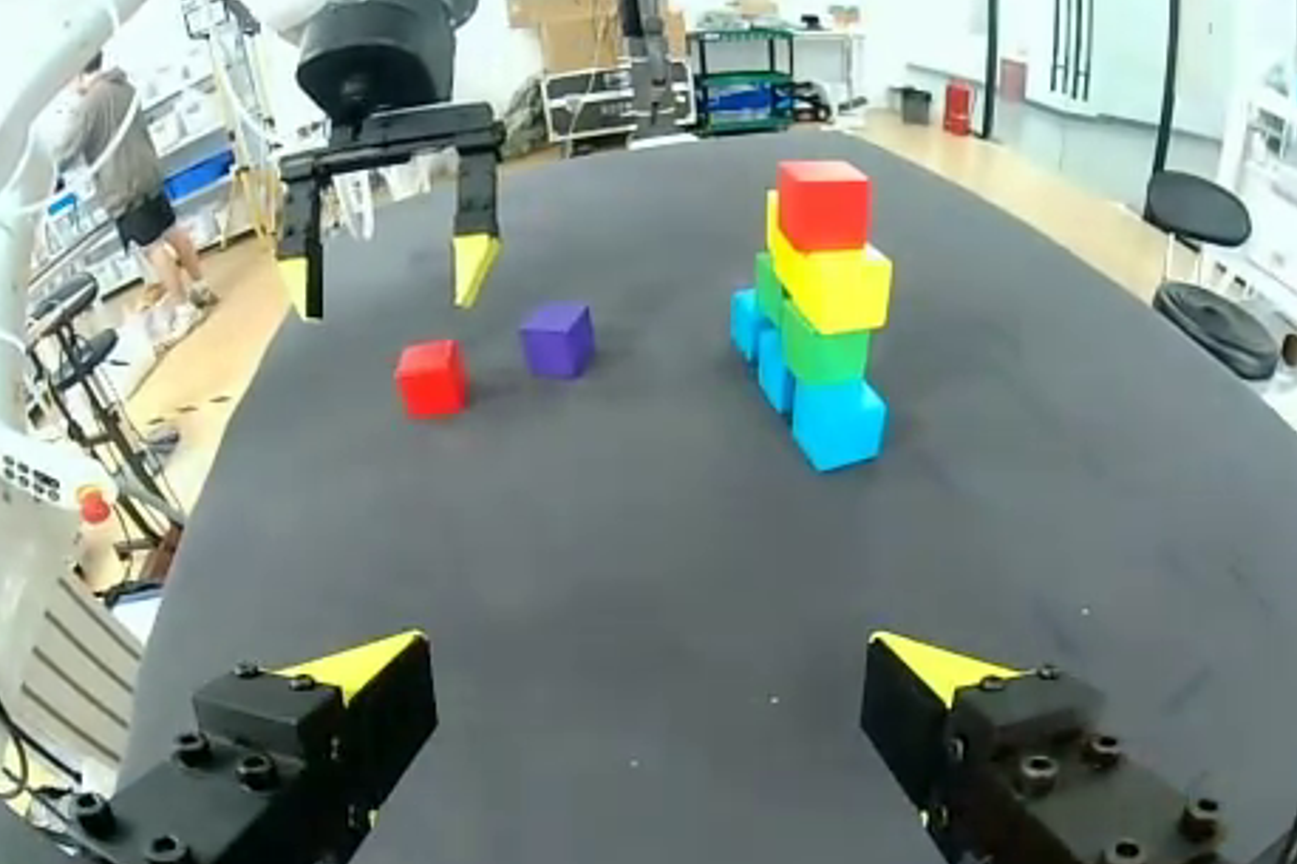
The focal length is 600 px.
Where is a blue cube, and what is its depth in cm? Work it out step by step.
Position in the image: (836, 426)
Edges: (838, 384), (843, 466)
Size in pixels = sqrt((843 - 838)^2 + (466 - 384)^2) = 82 px
Physical size ≈ 3.6 cm
Depth = focal length * physical size / size in pixels = 600 * 3.6 / 82 = 26.3 cm
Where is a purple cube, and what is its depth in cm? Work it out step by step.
Position in the image: (559, 332)
Edges: (557, 304), (557, 375)
Size in pixels = 375 - 304 = 71 px
Physical size ≈ 3.9 cm
Depth = focal length * physical size / size in pixels = 600 * 3.9 / 71 = 33.0 cm
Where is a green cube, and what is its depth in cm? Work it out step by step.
Position in the image: (816, 355)
Edges: (782, 336), (864, 368)
Size in pixels = sqrt((864 - 782)^2 + (368 - 336)^2) = 88 px
Physical size ≈ 3.8 cm
Depth = focal length * physical size / size in pixels = 600 * 3.8 / 88 = 25.9 cm
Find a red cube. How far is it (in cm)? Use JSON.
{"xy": [434, 389], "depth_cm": 29.9}
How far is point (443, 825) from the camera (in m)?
0.147
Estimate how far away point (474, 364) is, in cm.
34.5
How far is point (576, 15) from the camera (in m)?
3.101
